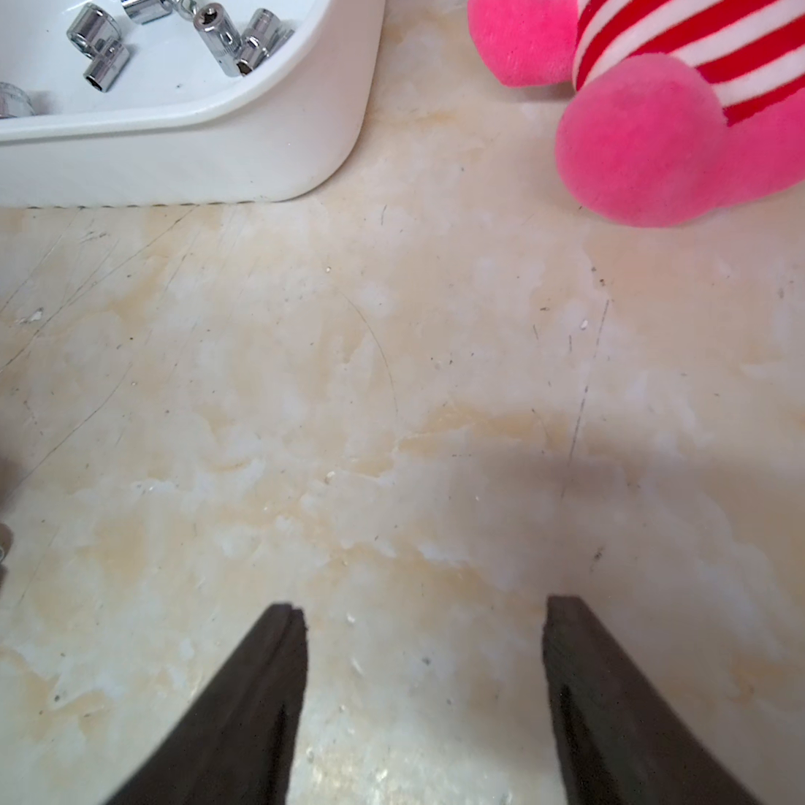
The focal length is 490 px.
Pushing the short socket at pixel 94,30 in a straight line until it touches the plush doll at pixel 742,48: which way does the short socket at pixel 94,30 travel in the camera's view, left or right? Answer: right
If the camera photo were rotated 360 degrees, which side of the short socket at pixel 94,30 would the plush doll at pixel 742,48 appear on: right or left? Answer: right
